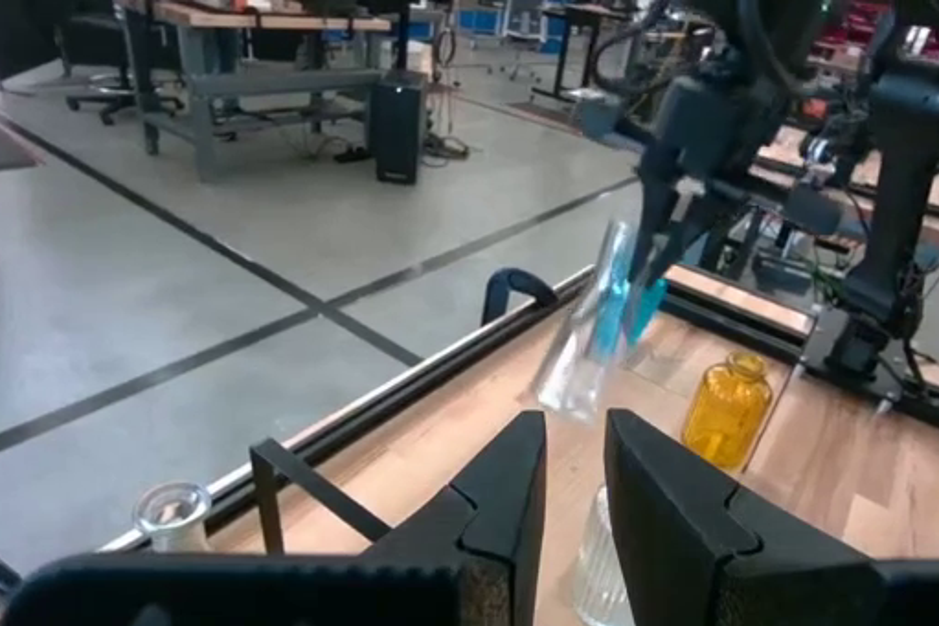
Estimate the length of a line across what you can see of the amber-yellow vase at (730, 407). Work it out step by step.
True size ≈ 6.0 cm
Opposite edges: (697, 394), (762, 421)
Size in pixels = √((762 − 697)² + (421 − 394)²) = 70 px
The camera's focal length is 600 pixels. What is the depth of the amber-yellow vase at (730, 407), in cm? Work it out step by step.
Depth = focal length × true size ÷ size in pixels = 600 × 6.0 ÷ 70 = 51.4 cm
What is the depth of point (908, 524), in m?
0.572
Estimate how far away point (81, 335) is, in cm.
200.5
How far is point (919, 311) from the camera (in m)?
0.701
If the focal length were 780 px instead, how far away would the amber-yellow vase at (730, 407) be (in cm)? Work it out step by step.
Depth = focal length × true size ÷ size in pixels = 780 × 6.0 ÷ 70 = 66.9 cm
